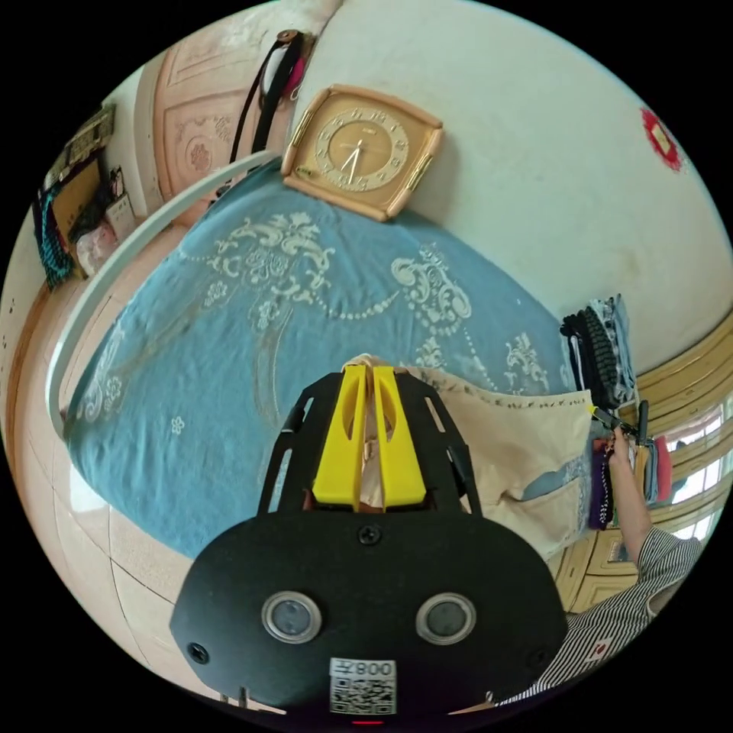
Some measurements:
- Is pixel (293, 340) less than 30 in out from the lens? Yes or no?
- yes
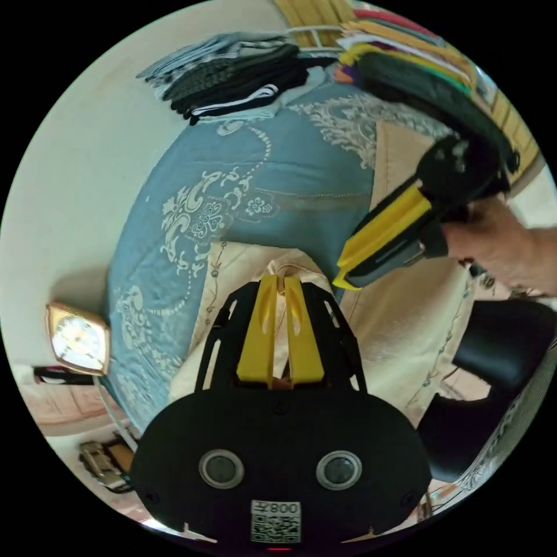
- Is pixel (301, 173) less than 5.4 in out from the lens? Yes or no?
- no
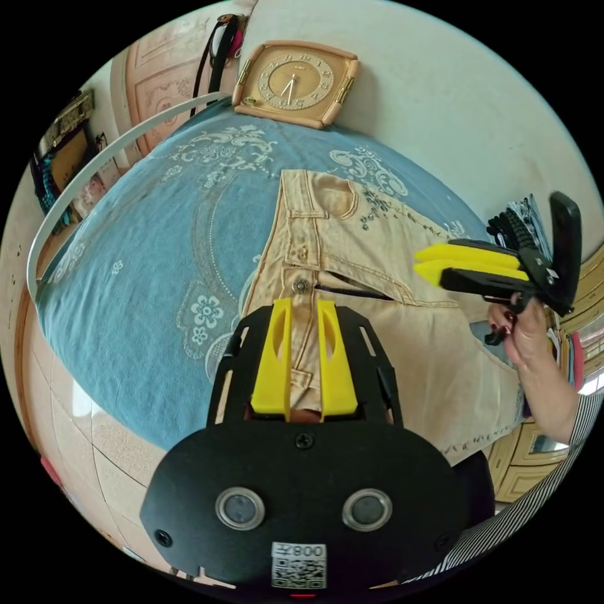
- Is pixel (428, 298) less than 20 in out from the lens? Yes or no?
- yes
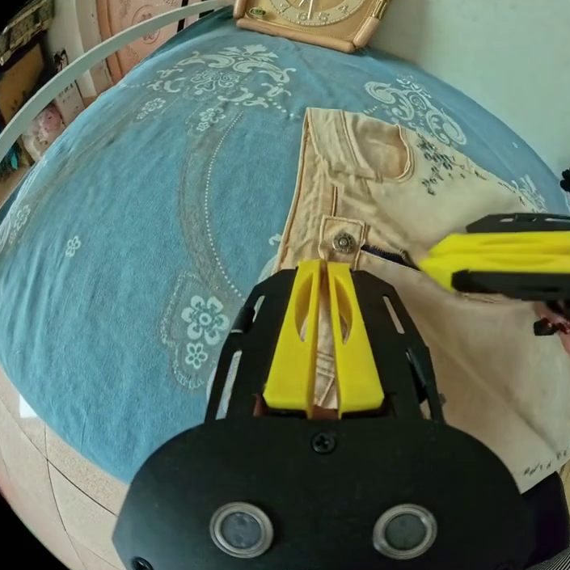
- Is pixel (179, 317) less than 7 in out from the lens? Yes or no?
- no
